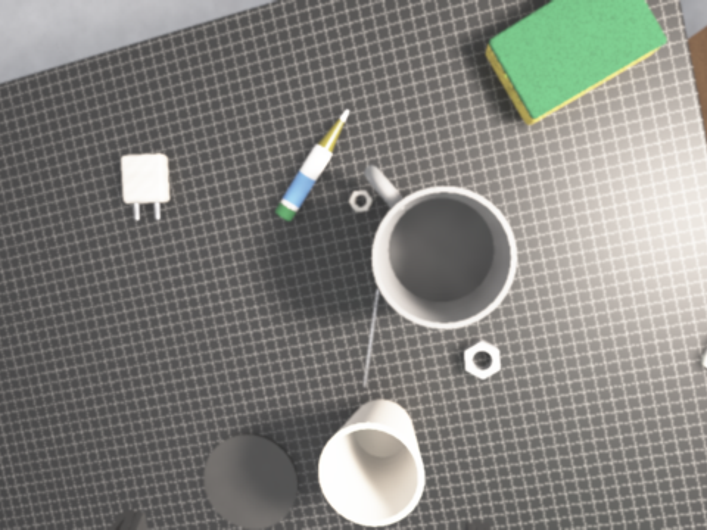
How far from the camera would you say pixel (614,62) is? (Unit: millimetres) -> 414mm
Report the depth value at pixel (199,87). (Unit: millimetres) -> 487mm
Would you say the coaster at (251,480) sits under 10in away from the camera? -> No
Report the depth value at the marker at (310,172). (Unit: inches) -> 18.3in
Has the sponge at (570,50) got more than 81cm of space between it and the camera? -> No
